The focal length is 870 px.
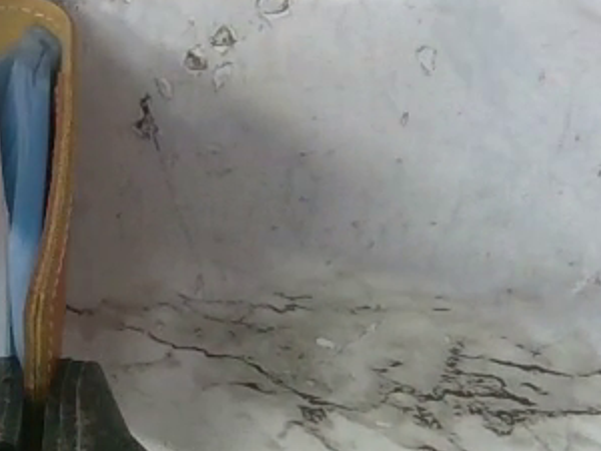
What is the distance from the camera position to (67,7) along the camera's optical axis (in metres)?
0.173

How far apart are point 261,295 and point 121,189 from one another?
0.038 metres

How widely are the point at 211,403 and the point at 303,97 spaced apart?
0.247 feet

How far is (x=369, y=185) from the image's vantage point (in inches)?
6.63

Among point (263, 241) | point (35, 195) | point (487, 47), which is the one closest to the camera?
point (35, 195)

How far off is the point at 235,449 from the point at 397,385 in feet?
0.144

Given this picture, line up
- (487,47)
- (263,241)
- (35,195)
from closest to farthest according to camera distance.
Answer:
(35,195) → (487,47) → (263,241)

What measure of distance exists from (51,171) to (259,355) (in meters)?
0.075

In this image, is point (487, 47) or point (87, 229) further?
point (87, 229)

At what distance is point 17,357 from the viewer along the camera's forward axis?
131 mm

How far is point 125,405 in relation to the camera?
0.683ft

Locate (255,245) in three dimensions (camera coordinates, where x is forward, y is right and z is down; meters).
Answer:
(0.180, -0.010, 0.004)

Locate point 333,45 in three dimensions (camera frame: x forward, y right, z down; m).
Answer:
(0.160, 0.005, -0.032)

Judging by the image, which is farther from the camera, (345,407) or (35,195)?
(345,407)

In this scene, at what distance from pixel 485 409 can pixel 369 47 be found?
0.073 metres

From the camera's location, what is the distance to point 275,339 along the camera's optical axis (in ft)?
0.614

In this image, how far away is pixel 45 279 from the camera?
0.127 metres

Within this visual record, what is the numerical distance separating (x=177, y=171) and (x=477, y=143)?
0.058 metres

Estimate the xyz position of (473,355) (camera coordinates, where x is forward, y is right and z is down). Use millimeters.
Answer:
(175, 31, 25)

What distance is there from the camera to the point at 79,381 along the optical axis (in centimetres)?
12.3

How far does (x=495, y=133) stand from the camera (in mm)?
158

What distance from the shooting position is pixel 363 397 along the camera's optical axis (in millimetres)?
185
